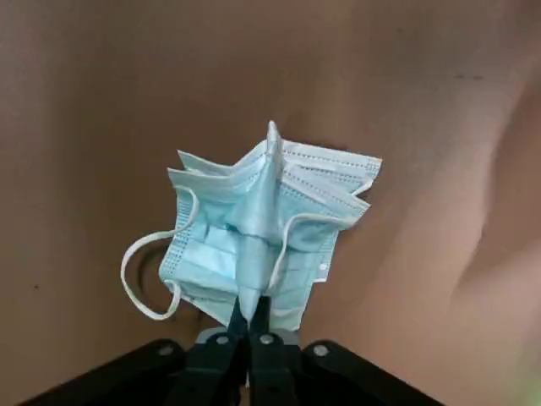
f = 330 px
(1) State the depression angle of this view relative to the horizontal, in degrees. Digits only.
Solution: 68
